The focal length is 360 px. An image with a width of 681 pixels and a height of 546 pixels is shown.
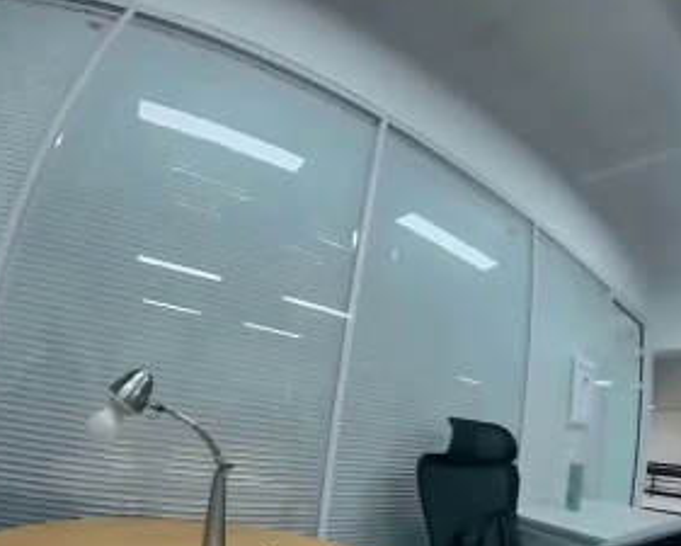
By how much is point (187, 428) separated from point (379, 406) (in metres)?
0.667

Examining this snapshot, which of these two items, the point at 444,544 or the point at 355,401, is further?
the point at 355,401

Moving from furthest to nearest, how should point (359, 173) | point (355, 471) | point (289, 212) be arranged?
point (359, 173) → point (289, 212) → point (355, 471)

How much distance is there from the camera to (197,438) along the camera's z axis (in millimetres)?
973

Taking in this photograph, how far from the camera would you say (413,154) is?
1713mm

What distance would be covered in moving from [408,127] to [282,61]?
0.605 m

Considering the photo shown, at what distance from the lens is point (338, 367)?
124.4 cm

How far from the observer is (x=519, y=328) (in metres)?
1.780

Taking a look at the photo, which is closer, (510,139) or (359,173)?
(359,173)

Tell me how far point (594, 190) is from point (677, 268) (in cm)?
141.2

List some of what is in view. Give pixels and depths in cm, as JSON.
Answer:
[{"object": "lamp", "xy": [214, 537], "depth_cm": 49.4}]

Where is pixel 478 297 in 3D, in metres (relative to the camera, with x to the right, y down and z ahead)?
(0.651, 0.094, 1.677)

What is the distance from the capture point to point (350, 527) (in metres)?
1.065

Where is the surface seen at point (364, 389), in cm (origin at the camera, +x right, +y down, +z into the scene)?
(8.2, 41.2, 126.3)

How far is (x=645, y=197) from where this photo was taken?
8.636ft

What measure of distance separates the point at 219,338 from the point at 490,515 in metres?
1.062

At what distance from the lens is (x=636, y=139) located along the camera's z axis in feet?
7.651

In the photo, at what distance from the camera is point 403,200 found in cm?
160.3
